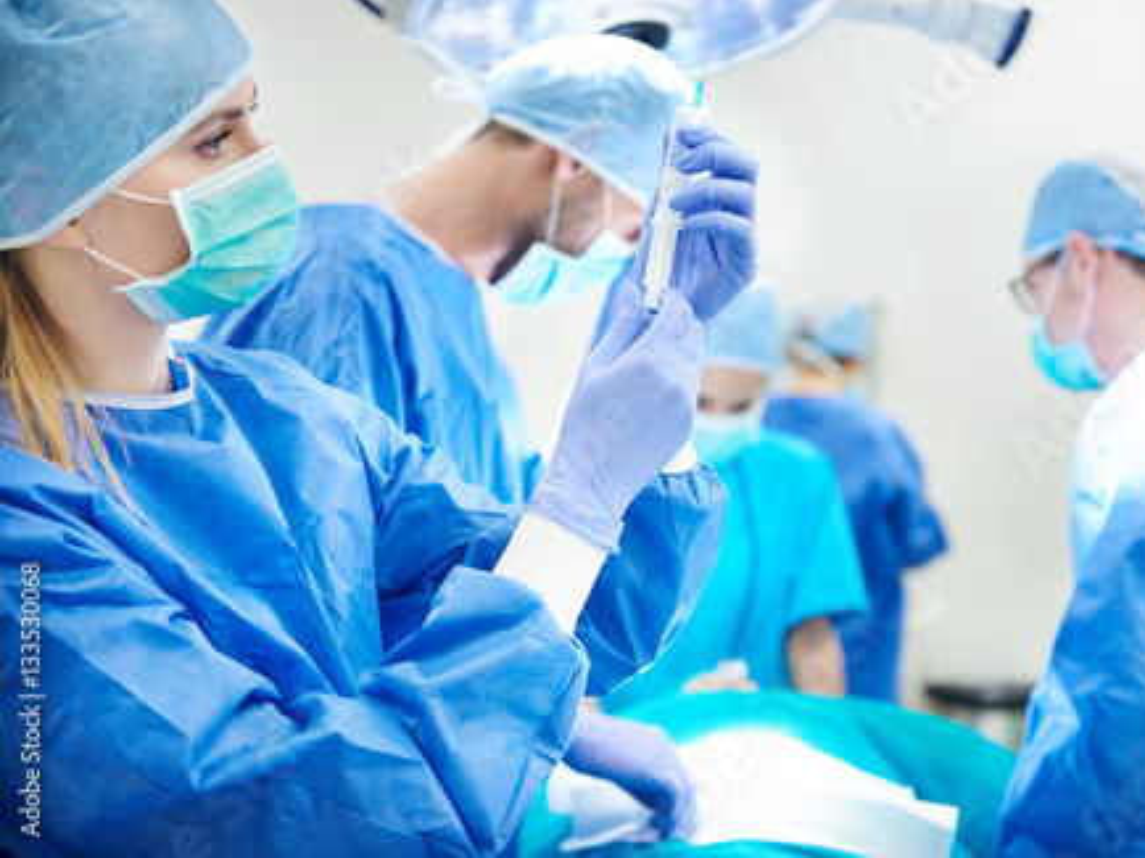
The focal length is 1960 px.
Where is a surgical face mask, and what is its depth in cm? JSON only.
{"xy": [222, 241], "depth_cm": 122.2}
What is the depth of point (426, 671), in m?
1.14
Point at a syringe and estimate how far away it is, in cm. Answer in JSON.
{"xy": [666, 191], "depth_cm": 129.1}
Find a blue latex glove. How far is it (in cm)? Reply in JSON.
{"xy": [623, 415], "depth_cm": 123.3}
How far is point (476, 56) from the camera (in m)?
1.68
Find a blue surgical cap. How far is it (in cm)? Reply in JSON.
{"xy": [592, 104], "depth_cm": 155.2}
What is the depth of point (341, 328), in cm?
150.7
